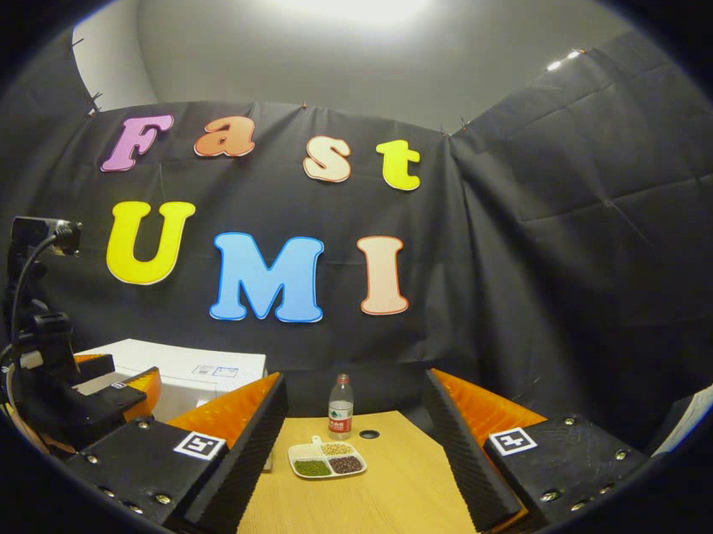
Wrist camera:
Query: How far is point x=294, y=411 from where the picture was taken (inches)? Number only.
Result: 28.8
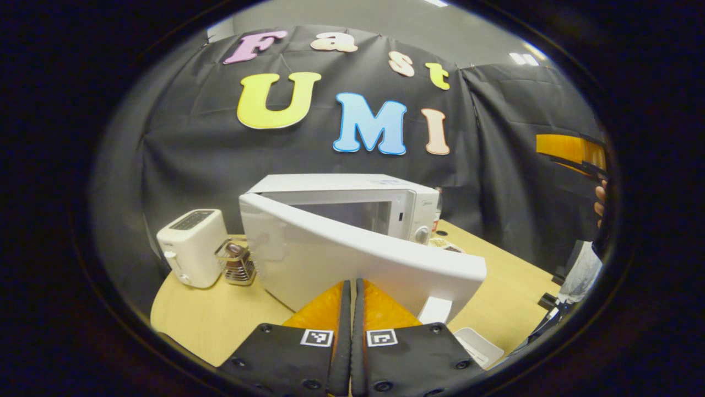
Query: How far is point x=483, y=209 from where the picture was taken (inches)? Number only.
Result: 37.9
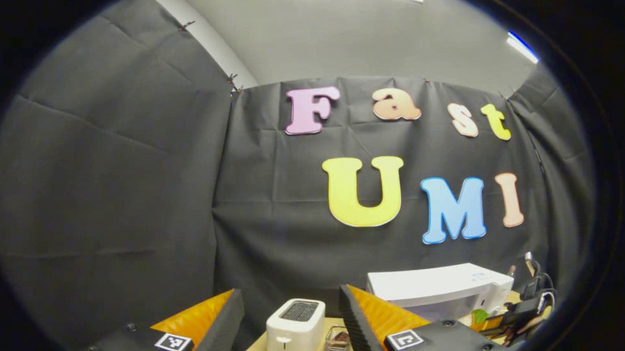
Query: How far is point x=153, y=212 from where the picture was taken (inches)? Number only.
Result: 21.1
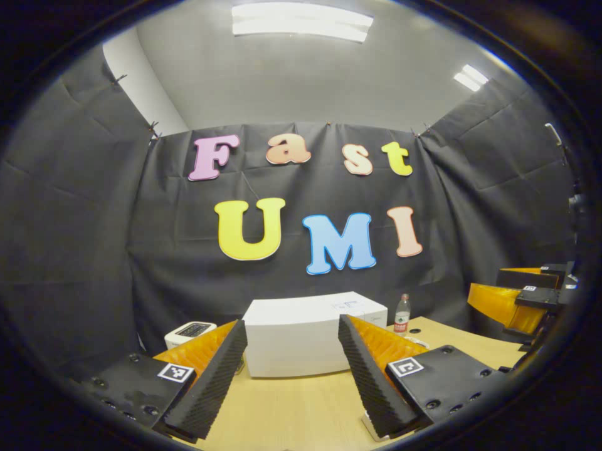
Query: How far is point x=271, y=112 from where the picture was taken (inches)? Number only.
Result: 88.9
